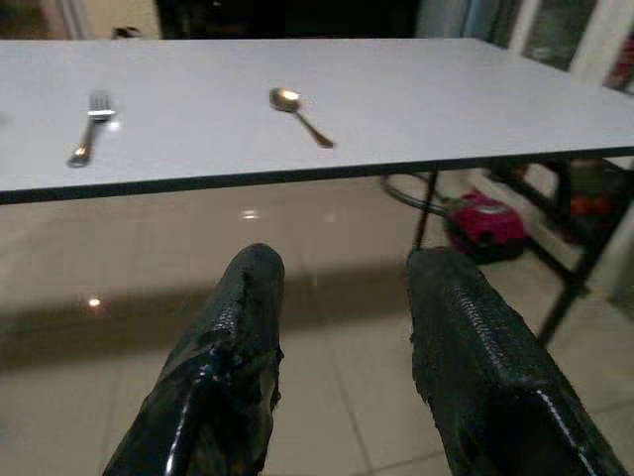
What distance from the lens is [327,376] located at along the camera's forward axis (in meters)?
0.942

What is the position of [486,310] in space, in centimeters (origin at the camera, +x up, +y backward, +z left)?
(-1.3, -6.9, -2.9)

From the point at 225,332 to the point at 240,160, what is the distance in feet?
1.373

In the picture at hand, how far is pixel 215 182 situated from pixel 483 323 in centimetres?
40.6

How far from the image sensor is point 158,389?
6.0 centimetres

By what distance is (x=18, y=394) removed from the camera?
88.6 centimetres

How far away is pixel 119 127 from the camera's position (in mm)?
513

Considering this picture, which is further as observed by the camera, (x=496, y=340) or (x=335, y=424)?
(x=335, y=424)

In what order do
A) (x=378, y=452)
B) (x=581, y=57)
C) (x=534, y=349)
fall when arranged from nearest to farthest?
(x=534, y=349), (x=378, y=452), (x=581, y=57)

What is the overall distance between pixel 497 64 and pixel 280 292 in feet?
3.155

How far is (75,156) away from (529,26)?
1.377m

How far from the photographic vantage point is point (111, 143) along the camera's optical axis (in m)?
0.478

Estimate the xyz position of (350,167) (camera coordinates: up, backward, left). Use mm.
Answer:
(78, -468, -40)

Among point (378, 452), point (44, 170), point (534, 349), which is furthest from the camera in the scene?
point (378, 452)

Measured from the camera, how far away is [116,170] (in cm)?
43.1

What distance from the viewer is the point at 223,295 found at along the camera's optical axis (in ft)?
0.243

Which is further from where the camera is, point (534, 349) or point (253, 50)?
point (253, 50)

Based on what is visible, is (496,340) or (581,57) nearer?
(496,340)

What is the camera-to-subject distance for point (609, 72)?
3.453ft

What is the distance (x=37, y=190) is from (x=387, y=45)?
796 millimetres

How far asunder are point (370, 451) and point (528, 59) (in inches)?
36.14

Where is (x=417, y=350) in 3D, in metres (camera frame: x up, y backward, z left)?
(-0.026, -0.091, -0.023)

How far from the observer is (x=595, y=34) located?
1073mm
